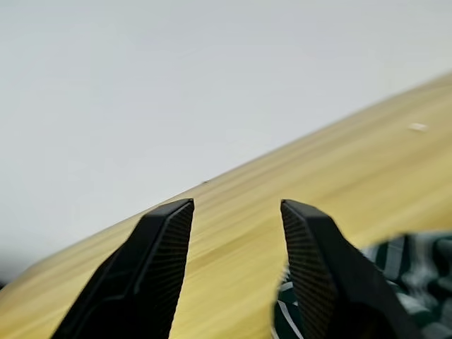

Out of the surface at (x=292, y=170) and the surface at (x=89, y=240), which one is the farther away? surface at (x=89, y=240)
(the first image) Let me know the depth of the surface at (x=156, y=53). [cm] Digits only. 54.9
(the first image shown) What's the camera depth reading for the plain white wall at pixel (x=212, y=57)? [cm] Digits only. 57.5
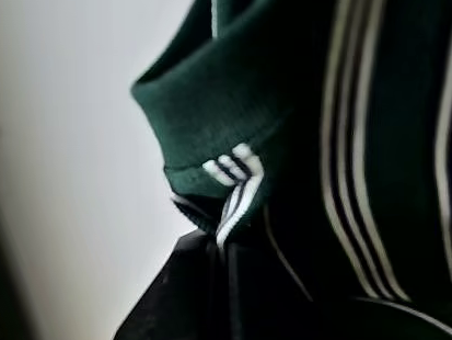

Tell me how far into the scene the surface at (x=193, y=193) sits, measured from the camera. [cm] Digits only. 8.5
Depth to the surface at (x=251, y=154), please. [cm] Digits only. 7.9
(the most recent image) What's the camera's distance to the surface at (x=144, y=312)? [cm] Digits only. 6.1
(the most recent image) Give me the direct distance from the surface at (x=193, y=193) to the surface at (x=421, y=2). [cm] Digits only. 8.5
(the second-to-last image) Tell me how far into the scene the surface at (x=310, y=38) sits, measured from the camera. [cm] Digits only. 60.2
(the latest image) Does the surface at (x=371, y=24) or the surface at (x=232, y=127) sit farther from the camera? surface at (x=371, y=24)
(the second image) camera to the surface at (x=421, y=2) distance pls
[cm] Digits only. 10.1
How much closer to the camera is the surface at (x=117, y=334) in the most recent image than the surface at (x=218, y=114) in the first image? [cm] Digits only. 57.4
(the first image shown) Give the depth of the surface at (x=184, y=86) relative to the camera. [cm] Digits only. 58.7
